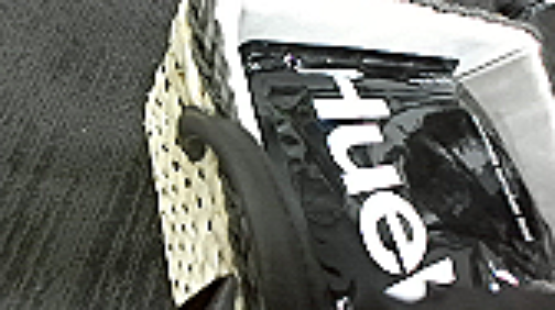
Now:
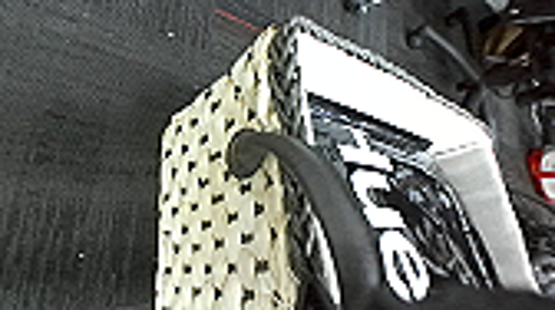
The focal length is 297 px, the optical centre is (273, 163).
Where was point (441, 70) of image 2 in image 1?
out of view
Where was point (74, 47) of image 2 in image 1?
out of view
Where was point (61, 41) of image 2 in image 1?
out of view
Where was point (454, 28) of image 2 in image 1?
out of view
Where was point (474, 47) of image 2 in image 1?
out of view
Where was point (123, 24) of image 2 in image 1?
out of view
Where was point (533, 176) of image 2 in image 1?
out of view
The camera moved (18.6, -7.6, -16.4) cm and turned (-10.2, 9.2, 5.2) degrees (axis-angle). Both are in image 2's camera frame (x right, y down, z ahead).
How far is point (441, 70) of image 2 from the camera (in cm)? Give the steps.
Same point in image 1: out of view, so can't triangulate
Depth by eye ≈ 126.0 cm
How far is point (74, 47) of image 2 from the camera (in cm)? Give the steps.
Same point in image 1: out of view, so can't triangulate
Depth by eye ≈ 45.9 cm
